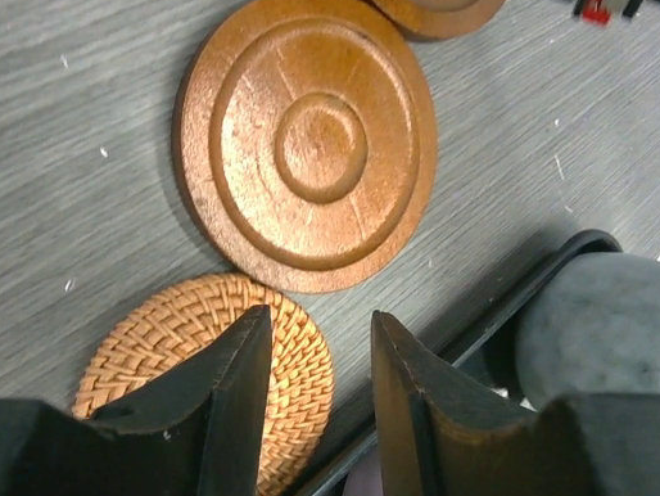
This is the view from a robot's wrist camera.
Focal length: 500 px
The range from the camera to the point at 168,320 is 17 centimeters.
The range from the camera to the point at 111,16 is 15 centimeters.
The range from the camera to the ringed wooden coaster near 306,136 is 19 centimeters.
The range from the camera to the point at 605,130 is 30 centimeters.
The range from the camera to the point at 248,370 is 11 centimeters.
The range from the camera to the point at 313,342 is 20 centimeters.
Along the camera's viewing axis, the point at 191,139 is 16 centimeters out.
The camera sees the point at 98,352 at a depth of 16 centimeters.
